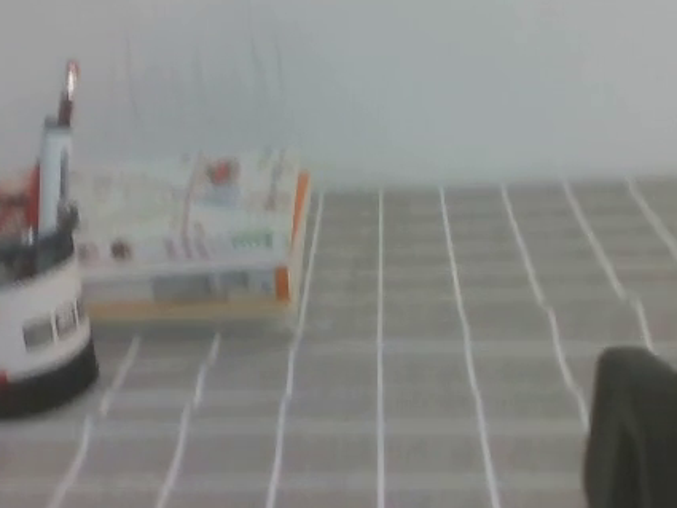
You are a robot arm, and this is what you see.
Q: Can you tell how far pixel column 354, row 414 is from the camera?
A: Roughly 48.0 centimetres.
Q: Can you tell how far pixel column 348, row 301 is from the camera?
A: Roughly 59.8 centimetres.
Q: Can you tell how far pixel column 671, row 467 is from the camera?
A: Roughly 7.5 centimetres.
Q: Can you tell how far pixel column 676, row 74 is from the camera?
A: Roughly 74.7 centimetres.
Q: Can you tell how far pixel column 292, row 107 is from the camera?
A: Roughly 76.8 centimetres.
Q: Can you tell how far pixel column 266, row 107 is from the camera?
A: Roughly 76.8 centimetres.
